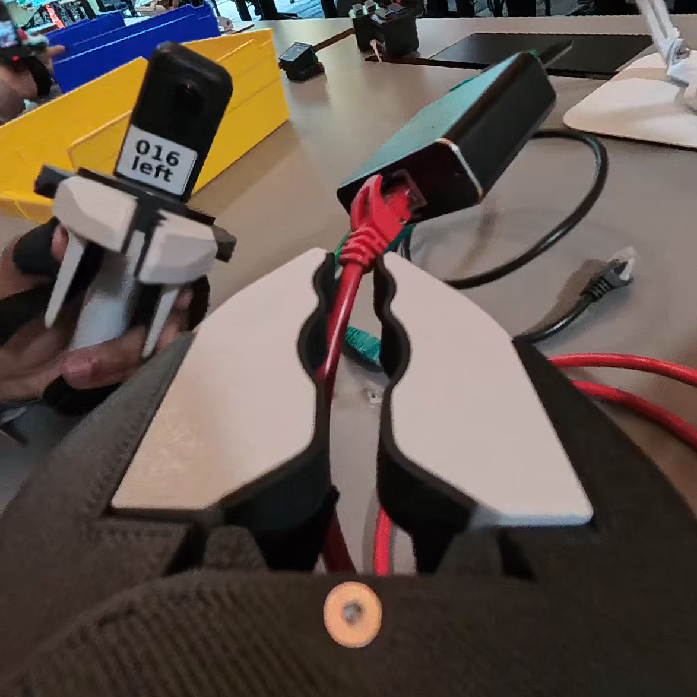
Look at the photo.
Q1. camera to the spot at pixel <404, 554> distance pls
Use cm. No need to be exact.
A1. 20 centimetres

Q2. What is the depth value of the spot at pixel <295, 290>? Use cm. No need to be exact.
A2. 11 centimetres

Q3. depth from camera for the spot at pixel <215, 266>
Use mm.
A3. 381 millimetres

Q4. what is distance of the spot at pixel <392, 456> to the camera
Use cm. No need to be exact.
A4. 8 centimetres

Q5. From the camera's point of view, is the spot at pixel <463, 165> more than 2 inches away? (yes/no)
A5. yes

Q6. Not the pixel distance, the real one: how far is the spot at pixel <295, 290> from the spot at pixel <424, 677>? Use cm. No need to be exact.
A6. 8 centimetres

